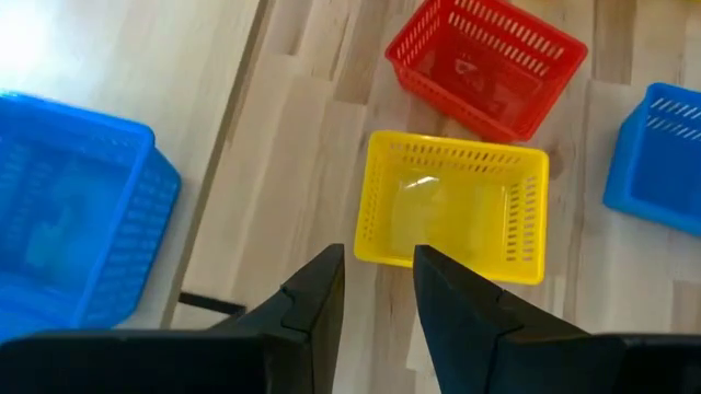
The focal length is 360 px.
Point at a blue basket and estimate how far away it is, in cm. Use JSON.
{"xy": [653, 185], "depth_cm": 34.4}
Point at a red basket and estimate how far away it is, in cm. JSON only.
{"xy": [483, 59], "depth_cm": 38.6}
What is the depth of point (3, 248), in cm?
21.9
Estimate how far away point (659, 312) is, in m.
0.323
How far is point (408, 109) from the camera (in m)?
0.382
